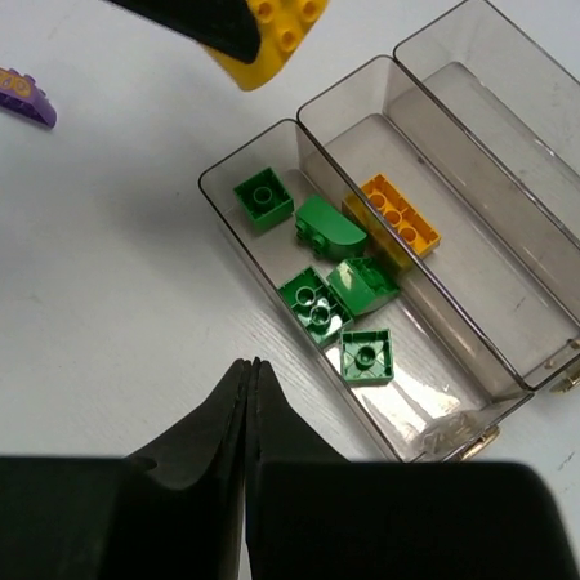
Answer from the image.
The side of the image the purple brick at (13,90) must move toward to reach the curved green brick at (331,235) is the right.
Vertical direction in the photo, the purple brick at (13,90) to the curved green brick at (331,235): down.
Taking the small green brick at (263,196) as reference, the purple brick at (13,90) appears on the left side in the photo.
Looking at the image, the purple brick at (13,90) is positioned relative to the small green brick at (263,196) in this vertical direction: up.
